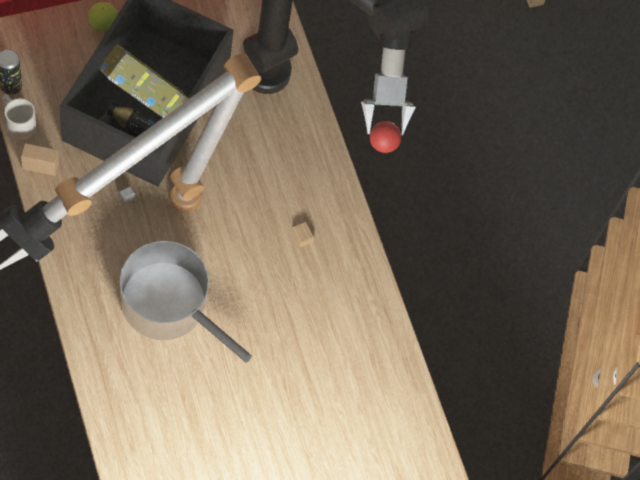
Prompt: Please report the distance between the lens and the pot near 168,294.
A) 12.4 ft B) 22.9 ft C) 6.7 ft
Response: A

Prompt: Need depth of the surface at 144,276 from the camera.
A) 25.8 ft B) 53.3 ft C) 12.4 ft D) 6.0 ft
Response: C

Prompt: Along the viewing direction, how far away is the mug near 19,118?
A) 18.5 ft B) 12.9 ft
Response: B

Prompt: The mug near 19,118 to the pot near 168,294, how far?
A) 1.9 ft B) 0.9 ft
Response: A

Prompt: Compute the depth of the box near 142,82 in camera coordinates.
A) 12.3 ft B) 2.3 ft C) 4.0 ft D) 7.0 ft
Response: A

